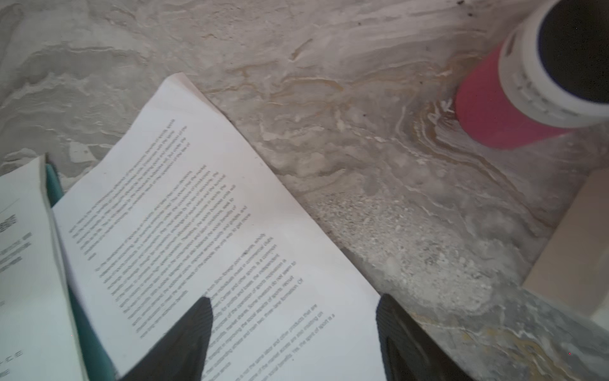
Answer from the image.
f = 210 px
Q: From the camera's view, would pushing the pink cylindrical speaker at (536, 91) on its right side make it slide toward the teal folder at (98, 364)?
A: yes
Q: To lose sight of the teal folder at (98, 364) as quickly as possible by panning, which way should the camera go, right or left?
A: right
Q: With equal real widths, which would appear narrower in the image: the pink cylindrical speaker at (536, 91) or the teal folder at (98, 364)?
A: the teal folder
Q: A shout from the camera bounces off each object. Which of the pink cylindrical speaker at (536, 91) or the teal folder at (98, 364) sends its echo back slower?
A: the teal folder
